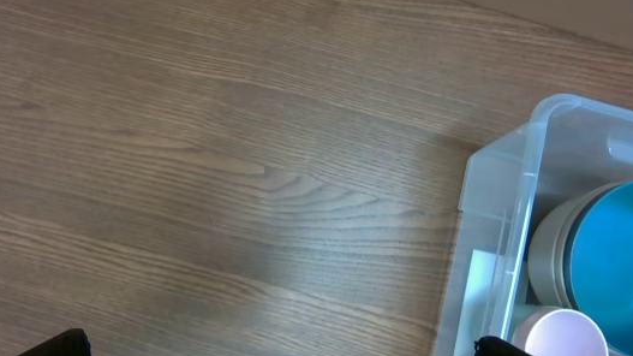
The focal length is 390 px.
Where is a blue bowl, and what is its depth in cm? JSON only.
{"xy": [615, 272], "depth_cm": 41.7}
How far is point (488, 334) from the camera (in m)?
0.311
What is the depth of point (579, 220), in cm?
36.2
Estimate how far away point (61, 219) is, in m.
0.418
